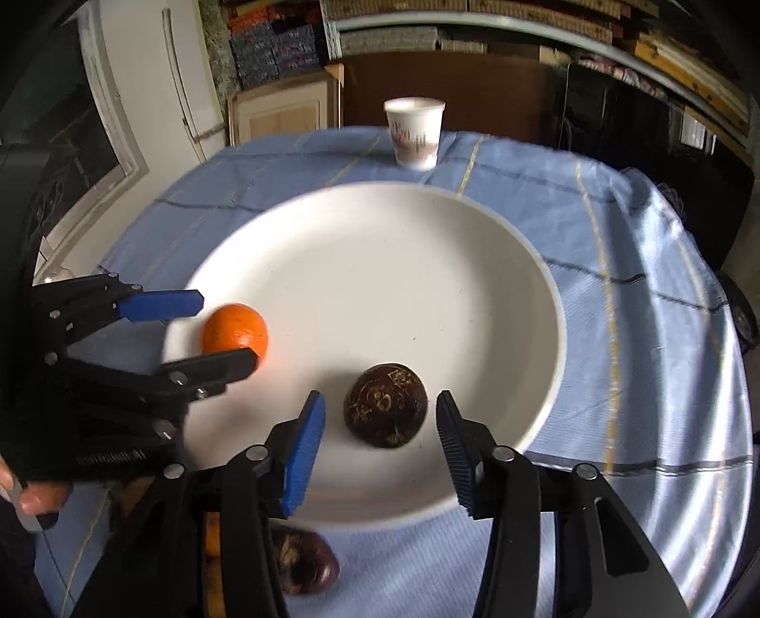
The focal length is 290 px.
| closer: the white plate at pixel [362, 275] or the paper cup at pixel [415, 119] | the white plate |
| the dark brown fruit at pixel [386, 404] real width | 0.038 metres |
